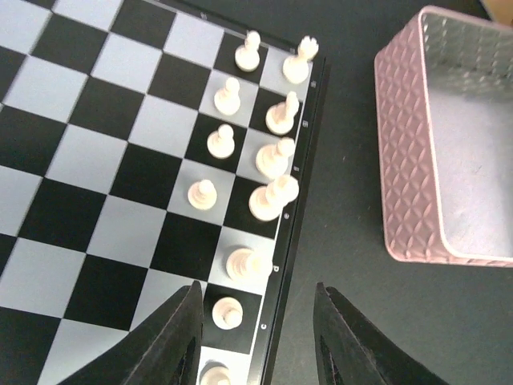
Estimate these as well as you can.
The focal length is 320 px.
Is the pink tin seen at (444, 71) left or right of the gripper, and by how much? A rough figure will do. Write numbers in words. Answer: Sixteen centimetres right.
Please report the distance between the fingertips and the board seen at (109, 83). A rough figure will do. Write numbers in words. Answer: Fifteen centimetres.
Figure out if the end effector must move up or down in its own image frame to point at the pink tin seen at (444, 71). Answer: Up.
